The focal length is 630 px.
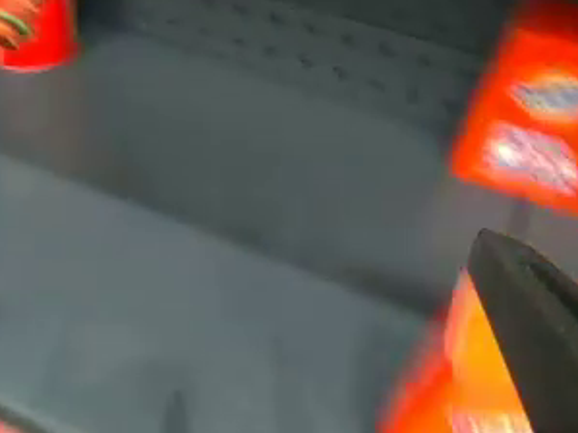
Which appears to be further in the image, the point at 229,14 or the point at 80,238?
the point at 229,14

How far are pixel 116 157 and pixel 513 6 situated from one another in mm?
252

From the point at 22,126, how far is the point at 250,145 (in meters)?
0.151

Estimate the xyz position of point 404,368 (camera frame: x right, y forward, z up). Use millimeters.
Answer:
(58, 330, -78)

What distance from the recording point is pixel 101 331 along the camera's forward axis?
0.315 m

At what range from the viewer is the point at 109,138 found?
0.404 meters

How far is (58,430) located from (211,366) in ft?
0.265

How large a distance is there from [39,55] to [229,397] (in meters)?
0.279

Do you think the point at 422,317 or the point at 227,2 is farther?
the point at 227,2

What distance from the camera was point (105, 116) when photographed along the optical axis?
41.6cm

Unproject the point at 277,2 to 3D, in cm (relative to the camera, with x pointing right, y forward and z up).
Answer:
(-1.0, 44.8, 14.5)

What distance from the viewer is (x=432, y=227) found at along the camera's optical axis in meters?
0.395

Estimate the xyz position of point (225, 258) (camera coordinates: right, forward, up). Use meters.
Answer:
(-0.037, 0.357, -0.024)

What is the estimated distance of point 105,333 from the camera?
31.5cm

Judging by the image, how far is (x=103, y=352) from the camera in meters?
0.308

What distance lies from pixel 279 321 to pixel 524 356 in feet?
0.768

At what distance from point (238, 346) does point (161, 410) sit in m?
0.053

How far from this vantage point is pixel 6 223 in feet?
1.147

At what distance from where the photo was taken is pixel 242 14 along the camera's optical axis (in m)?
0.456

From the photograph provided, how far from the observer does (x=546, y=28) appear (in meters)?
0.355
